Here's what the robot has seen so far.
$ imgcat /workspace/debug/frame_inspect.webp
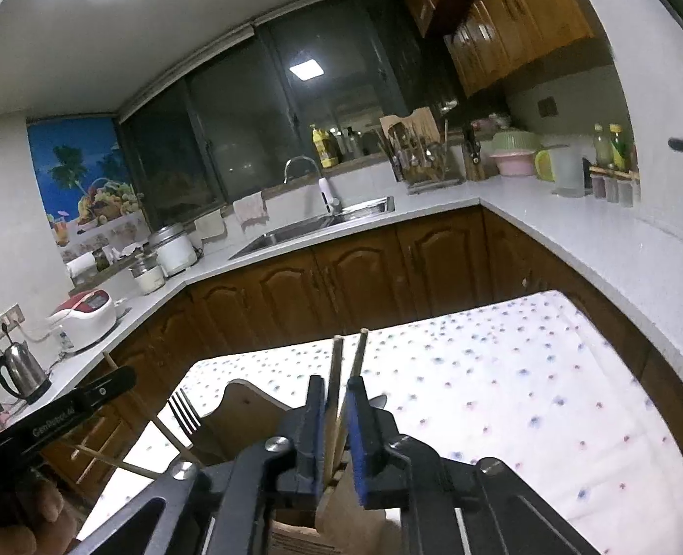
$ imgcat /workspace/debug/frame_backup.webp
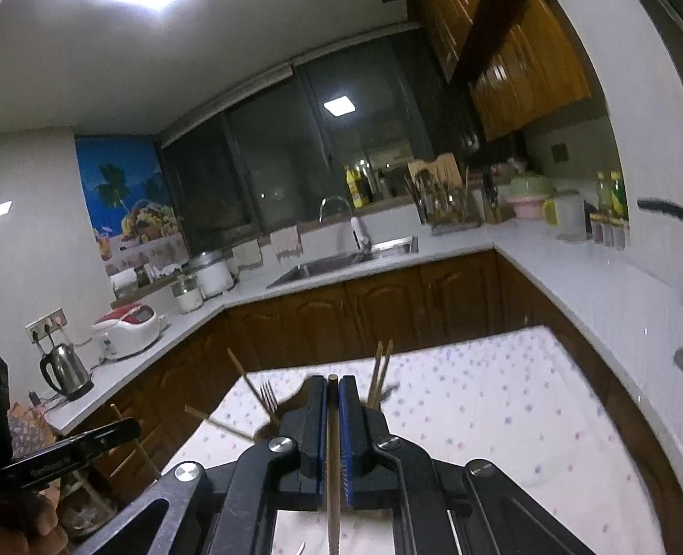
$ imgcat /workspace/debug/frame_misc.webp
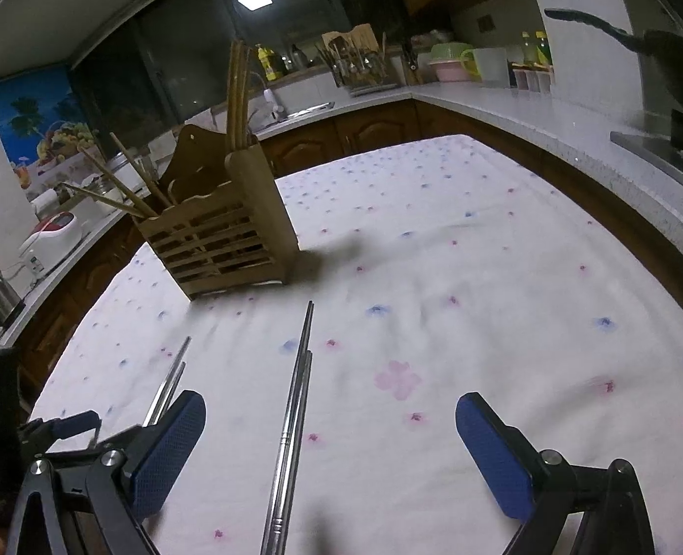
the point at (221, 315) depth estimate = 289mm
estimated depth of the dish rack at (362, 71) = 1305mm
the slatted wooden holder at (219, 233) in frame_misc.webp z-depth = 271mm
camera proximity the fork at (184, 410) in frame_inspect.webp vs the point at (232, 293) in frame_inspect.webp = the fork at (184, 410) in frame_inspect.webp
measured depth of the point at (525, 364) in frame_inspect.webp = 335mm
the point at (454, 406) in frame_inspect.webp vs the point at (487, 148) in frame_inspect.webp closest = the point at (454, 406) in frame_inspect.webp
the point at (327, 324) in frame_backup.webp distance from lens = 1485mm
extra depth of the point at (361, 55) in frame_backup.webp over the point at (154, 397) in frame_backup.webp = 677mm
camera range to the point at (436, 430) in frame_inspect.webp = 301mm
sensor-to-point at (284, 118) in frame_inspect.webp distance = 1710mm
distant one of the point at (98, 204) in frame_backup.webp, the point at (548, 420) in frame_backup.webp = the point at (98, 204) in frame_backup.webp
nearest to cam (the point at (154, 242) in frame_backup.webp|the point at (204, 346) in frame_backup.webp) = the point at (204, 346) in frame_backup.webp
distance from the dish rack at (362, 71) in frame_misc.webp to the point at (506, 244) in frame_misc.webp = 1484mm
